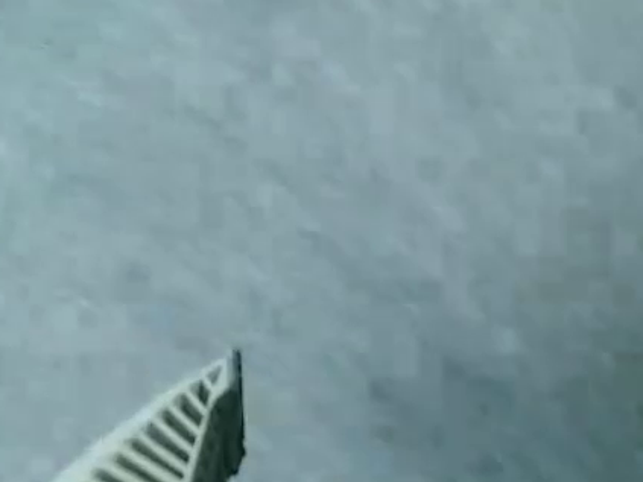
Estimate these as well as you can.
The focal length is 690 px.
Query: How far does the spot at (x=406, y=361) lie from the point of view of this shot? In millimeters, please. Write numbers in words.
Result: Two hundred fourteen millimetres.
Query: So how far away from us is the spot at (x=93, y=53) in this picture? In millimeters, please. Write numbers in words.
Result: Two hundred twenty-nine millimetres.
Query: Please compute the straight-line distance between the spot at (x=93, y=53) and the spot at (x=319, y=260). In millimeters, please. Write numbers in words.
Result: One hundred one millimetres.
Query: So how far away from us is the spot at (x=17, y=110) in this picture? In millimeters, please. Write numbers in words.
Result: Two hundred twenty-eight millimetres.
